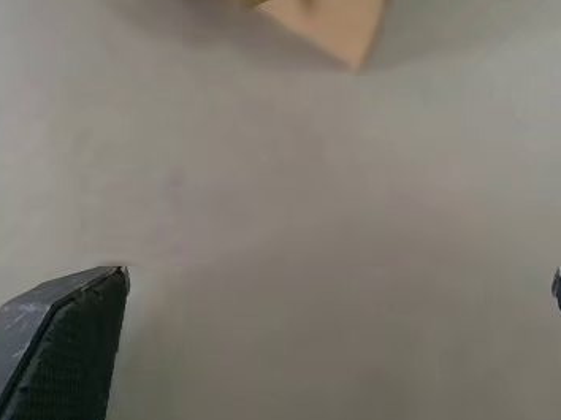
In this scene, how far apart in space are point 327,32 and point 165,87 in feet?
0.14

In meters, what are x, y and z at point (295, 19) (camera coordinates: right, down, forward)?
(0.004, -0.049, 0.164)

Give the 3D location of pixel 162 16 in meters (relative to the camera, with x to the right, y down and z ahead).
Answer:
(-0.030, -0.050, 0.163)

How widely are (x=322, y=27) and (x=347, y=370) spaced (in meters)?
0.09

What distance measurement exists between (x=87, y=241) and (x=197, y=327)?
0.03m

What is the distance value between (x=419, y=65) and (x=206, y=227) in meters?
0.08

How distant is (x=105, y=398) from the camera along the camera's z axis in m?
0.09

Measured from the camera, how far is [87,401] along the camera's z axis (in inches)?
3.15

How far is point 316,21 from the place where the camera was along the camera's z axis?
159mm

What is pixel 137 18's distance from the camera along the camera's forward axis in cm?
16.1

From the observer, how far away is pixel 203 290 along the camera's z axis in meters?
0.11

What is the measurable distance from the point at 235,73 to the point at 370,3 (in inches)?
1.40

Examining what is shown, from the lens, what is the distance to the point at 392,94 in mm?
157

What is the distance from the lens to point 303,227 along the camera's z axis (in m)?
0.12

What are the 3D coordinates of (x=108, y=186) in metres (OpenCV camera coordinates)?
(-0.034, -0.005, 0.124)

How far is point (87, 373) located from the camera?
0.08 metres

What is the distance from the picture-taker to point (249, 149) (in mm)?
137
